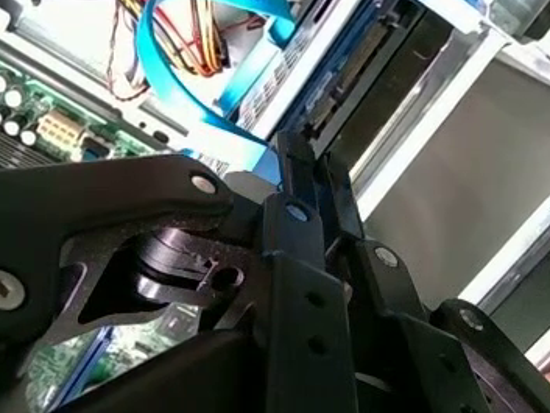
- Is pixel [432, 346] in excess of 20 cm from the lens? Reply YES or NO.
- NO
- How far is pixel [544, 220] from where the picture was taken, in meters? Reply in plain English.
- Pixel [544, 220] sits 0.181 m from the camera.
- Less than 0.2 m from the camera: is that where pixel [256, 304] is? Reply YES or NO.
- YES
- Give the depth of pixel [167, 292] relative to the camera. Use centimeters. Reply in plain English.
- Pixel [167, 292] sits 11.1 cm from the camera.
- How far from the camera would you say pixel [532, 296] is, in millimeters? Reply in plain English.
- Looking through the camera, pixel [532, 296] is about 184 mm away.
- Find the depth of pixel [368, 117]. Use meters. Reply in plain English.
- The camera sees pixel [368, 117] at a depth of 0.182 m.
